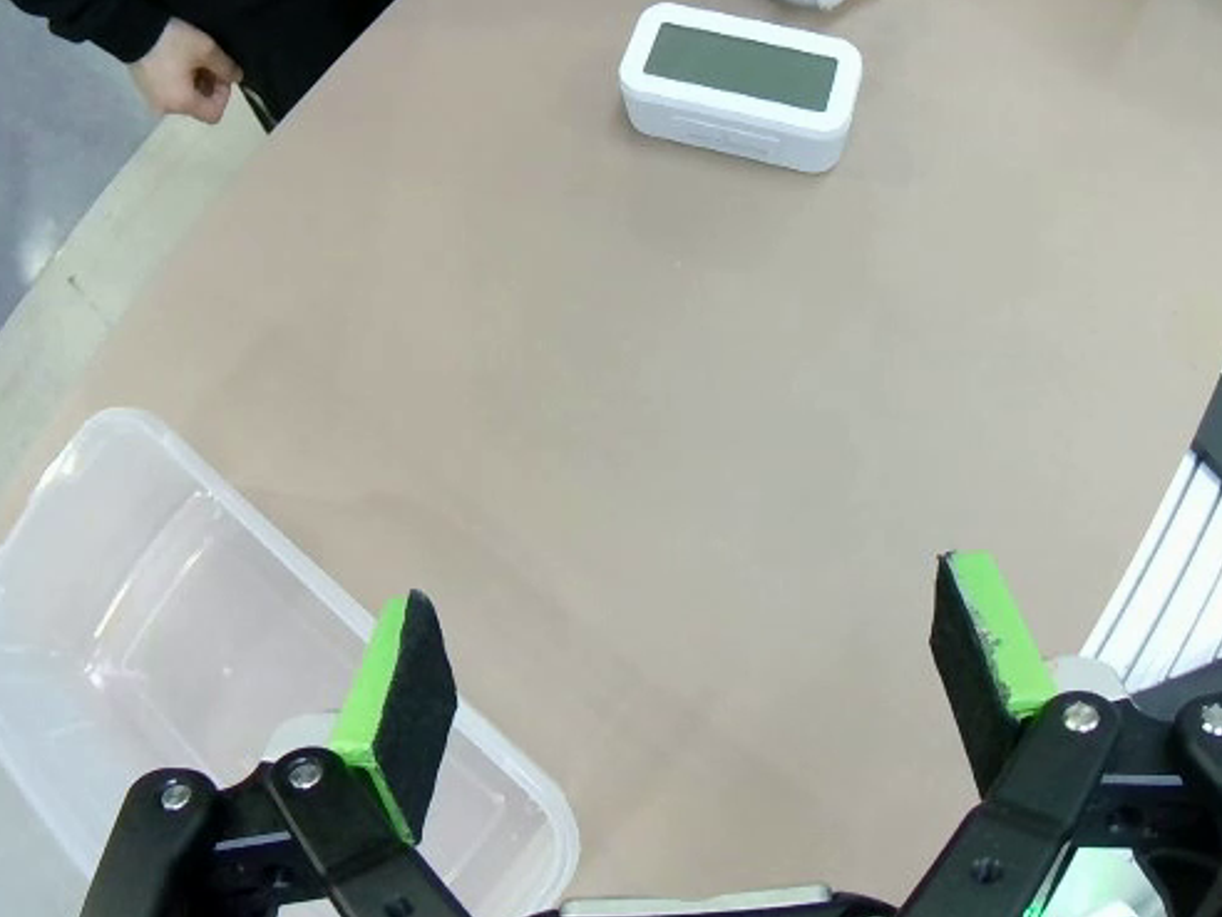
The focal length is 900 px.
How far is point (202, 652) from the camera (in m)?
0.468
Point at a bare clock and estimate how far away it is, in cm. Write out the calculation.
Location: (741, 83)
Endpoints: (624, 59), (851, 112)
Size in pixels = sqrt((851 - 624)^2 + (112 - 59)^2) = 233 px
Real size: about 13.5 cm
Depth = focal length * real size / size in pixels = 900 * 13.5 / 233 = 52.1 cm
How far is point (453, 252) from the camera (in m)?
0.529
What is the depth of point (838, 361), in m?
0.489
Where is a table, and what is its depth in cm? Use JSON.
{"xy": [517, 356], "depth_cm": 50.5}
